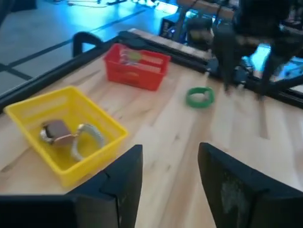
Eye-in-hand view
<question>How far off is the small dark clip at (x=54, y=132) from whoever took this picture? Report lengths in cm. No need to be exact. Digits only.</question>
<answer>29</answer>
<question>Which has more distance from the camera: the red basket at (x=136, y=65) or the spot at pixel (x=297, y=28)?</question>
<answer>red basket at (x=136, y=65)</answer>
<question>Which is farther out, the spot at pixel (x=91, y=77) or the spot at pixel (x=294, y=42)?</question>
<answer>spot at pixel (x=91, y=77)</answer>
<question>Guess how far the spot at pixel (x=91, y=29) is from the lens. Report lengths in cm. No need to be exact. Digits only.</question>
<answer>308</answer>
<question>Is the spot at pixel (x=249, y=106) nearer to the camera than the spot at pixel (x=139, y=12), or the other way round?</question>
<answer>spot at pixel (x=249, y=106)</answer>
